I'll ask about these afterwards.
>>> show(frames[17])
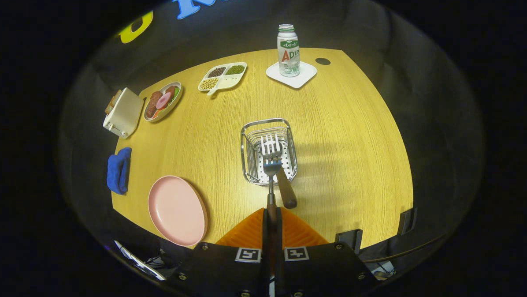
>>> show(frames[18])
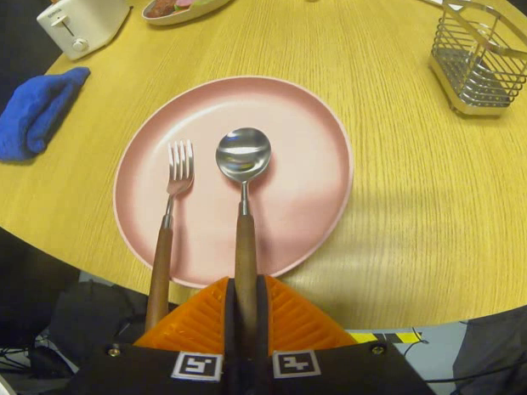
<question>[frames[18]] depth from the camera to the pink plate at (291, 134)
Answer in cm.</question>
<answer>23 centimetres.</answer>
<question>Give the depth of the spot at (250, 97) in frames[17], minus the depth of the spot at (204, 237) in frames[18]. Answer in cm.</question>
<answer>15 centimetres.</answer>
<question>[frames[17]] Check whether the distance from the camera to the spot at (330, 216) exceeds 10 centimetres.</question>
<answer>Yes.</answer>
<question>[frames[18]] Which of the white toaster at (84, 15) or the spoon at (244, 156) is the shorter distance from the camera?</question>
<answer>The spoon.</answer>
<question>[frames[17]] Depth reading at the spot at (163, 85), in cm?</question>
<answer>54 centimetres.</answer>
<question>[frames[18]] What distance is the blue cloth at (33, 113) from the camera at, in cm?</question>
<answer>29 centimetres.</answer>
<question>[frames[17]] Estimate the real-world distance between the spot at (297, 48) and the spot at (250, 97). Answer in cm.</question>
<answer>20 centimetres.</answer>
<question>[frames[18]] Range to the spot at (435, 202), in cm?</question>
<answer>19 centimetres.</answer>
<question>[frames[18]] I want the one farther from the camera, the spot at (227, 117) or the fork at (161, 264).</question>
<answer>The spot at (227, 117).</answer>
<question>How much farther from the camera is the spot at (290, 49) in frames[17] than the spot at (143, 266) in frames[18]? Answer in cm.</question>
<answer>4 centimetres.</answer>
